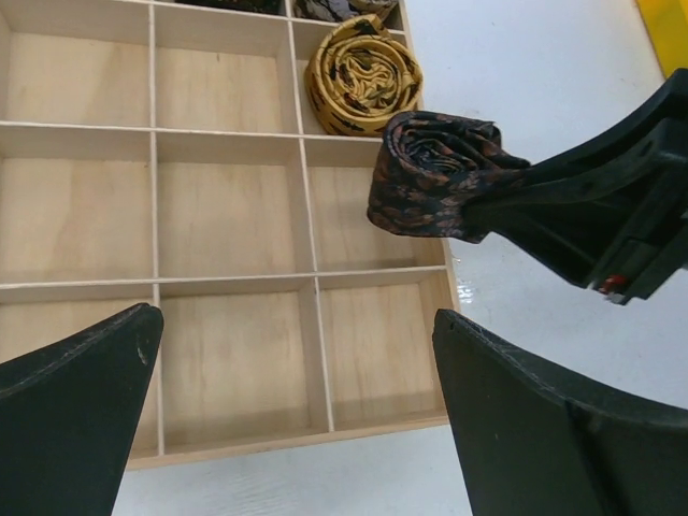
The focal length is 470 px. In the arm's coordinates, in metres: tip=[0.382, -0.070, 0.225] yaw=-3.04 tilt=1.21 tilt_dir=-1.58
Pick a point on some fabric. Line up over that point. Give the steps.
Fabric: pixel (364, 77)
Spot straight below the gripper: (226, 370)
Error right in the image ≈ 0.096 m
Error up in the image ≈ 0.241 m
Image right, in the arm's axes = (cos(yaw), sin(yaw)) = (cos(-3.04), sin(-3.04)) = (-0.995, -0.101)
Image up, in the arm's axes = (-sin(yaw), cos(yaw)) = (0.101, -0.995)
Move = error right × image right + error up × image up = 0.096 × (-0.995, -0.101) + 0.241 × (0.101, -0.995) = (-0.071, -0.249) m
Goal = tip + move = (0.382, -0.070) + (-0.071, -0.249) = (0.311, -0.319) m
Distance to move = √((-0.071)² + (-0.249)²) = 0.259 m
Lined up before the move (within 0.02 m)? 0.259 ≥ 0.02, so no
